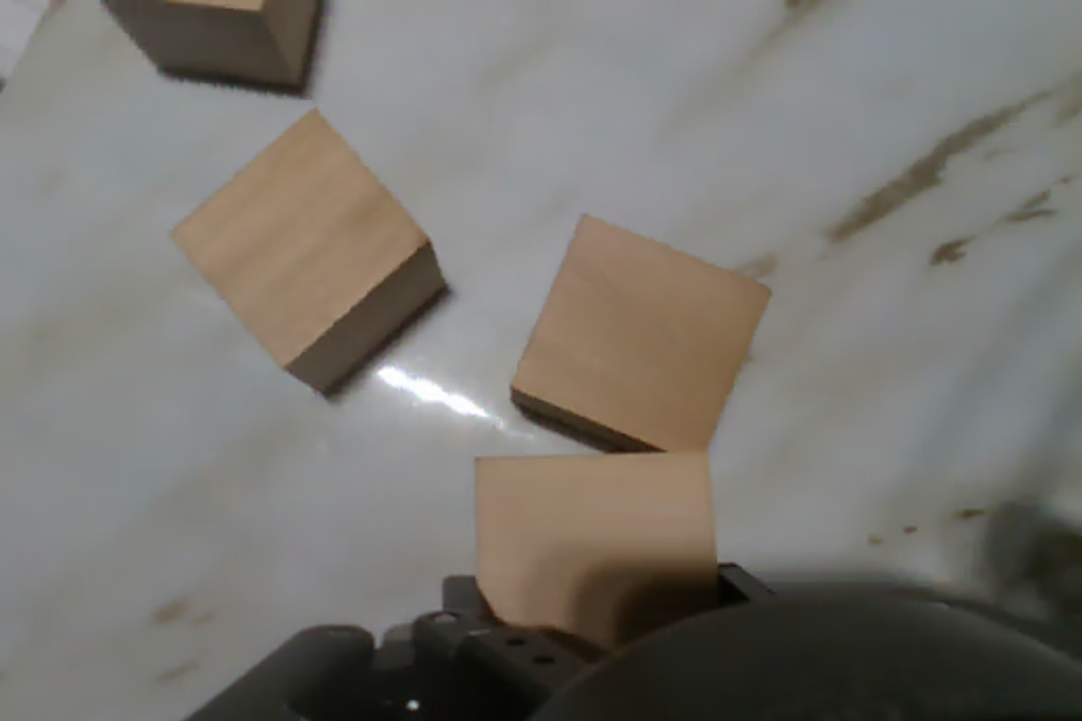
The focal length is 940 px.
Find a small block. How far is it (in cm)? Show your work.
Position in the image: (242, 40)
Edge pixels: (136, 43), (311, 43)
Size in pixels = 311 − 136 = 175 px
Physical size ≈ 5.2 cm
Depth = focal length × physical size ÷ size in pixels = 940 × 5.2 ÷ 175 = 27.9 cm
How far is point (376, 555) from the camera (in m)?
0.279
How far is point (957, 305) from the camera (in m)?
0.274
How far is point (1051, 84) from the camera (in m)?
0.279
